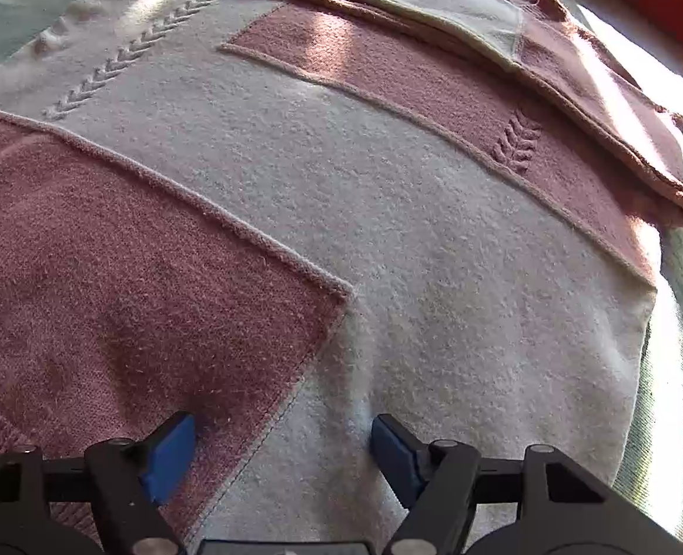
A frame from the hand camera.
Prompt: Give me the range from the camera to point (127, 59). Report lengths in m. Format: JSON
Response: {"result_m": 0.225}

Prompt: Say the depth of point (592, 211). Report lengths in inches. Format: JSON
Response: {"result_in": 8.4}

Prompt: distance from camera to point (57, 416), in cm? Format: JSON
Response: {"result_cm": 13.7}

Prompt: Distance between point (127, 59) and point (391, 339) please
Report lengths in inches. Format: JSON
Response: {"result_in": 8.9}

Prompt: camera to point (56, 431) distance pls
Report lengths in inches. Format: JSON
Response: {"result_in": 5.3}

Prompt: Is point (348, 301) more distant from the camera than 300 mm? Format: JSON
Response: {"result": false}

